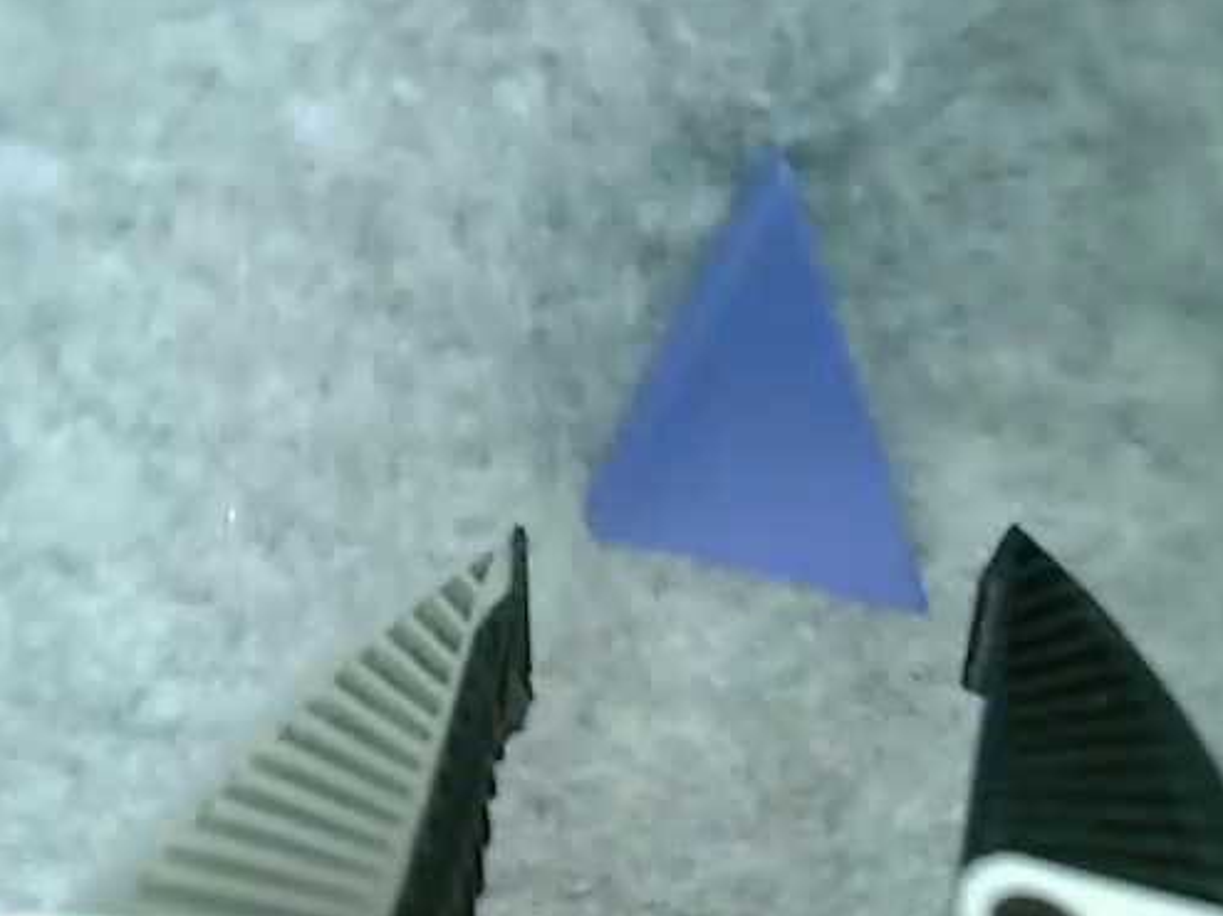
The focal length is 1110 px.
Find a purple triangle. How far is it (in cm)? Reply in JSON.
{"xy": [758, 412], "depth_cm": 12.6}
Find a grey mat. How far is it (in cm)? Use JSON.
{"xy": [154, 201], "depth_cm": 11.0}
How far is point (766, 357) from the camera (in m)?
0.12
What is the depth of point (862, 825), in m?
0.18
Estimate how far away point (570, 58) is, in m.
0.10
